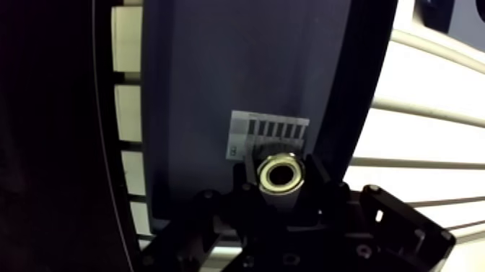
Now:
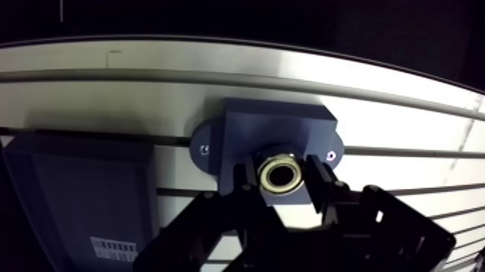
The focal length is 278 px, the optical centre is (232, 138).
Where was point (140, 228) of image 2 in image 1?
[328, 86]
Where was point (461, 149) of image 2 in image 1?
out of view
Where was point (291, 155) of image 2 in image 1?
moved
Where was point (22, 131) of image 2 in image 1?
out of view
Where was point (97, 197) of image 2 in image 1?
[281, 22]
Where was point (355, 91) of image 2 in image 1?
out of view
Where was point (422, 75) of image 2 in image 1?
out of view
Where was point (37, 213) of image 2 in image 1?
[155, 49]
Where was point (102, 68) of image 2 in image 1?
out of view
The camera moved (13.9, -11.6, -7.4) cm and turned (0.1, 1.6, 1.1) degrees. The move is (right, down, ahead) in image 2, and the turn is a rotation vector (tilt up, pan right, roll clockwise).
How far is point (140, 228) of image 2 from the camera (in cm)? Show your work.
In image 1: (328, 86)
Lens distortion: too large to triangulate
Depth by eye ≈ 23.8 cm
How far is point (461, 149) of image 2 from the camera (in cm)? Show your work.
In image 1: out of view, so can't triangulate
Depth by eye ≈ 23.1 cm
